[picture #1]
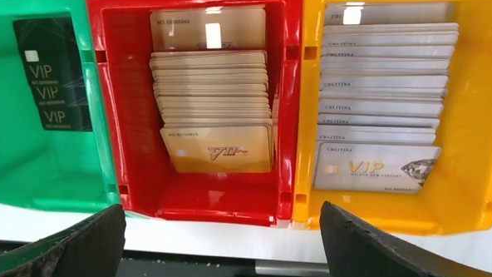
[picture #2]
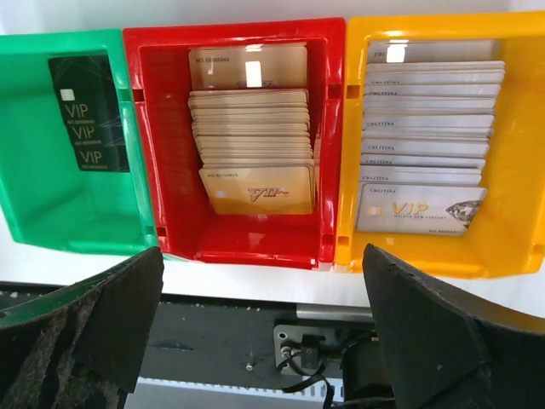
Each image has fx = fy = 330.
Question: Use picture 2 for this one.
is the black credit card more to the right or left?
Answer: left

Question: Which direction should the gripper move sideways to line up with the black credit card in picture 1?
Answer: left

